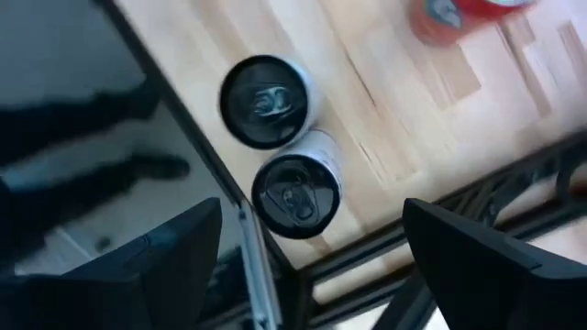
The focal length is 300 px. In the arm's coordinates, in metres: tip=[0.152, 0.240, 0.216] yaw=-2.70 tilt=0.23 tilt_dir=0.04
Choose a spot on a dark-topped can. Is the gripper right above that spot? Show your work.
Dark-topped can: at (295, 194)
Where the gripper would land: (336, 164)
Error right in the picture ≈ -0.023 m
Error up in the picture ≈ -0.018 m
Picture right, in the arm's axes = (cos(yaw), sin(yaw)) = (cos(-2.70), sin(-2.70)) = (-0.904, -0.427)
Picture up, in the arm's axes = (-sin(yaw), cos(yaw)) = (0.427, -0.904)
Move = error right · picture right + error up · picture up = -0.023 · (-0.904, -0.427) + (-0.018) · (0.427, -0.904) = (0.013, 0.026) m
Goal = tip + move = (0.152, 0.240) + (0.013, 0.026) = (0.165, 0.266) m
Distance to move = √(0.013² + 0.026²) = 0.029 m
Lined up (within 0.02 m)? 0.029 ≥ 0.02, so no
